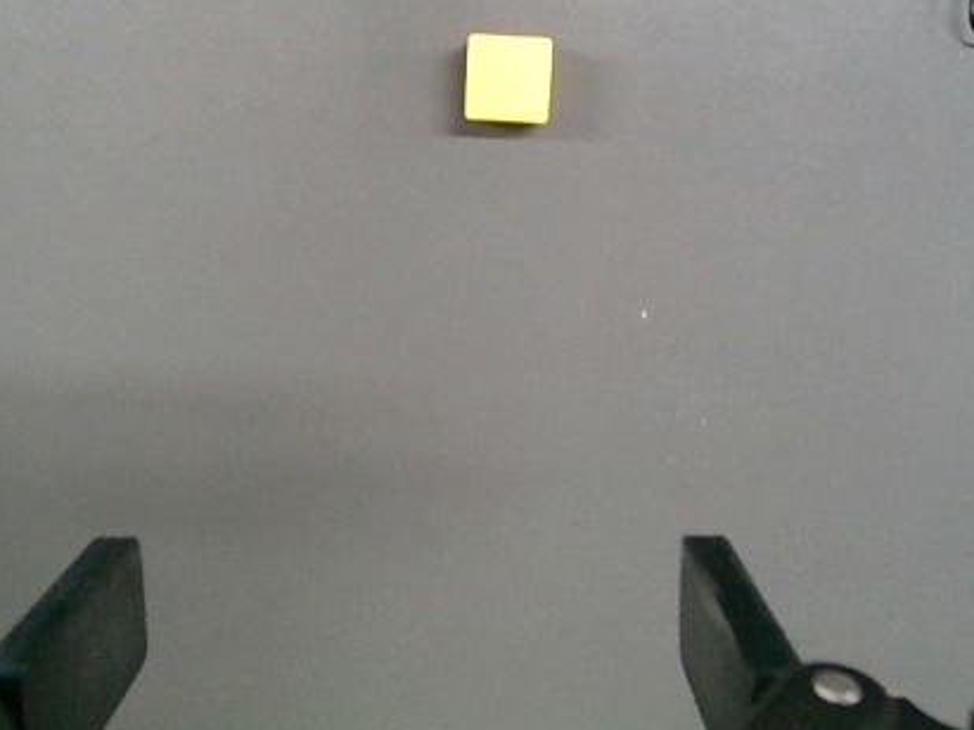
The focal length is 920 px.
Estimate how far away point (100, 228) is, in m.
0.620
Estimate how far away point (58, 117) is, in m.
0.610
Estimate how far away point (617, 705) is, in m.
0.657
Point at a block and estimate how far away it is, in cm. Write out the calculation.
Position in the image: (510, 79)
Edge pixels: (462, 79), (554, 84)
Span in pixels = sqrt((554 - 462)^2 + (84 - 79)^2) = 92 px
True span ≈ 5.5 cm
Depth = focal length * true span / span in pixels = 920 * 5.5 / 92 = 55.0 cm
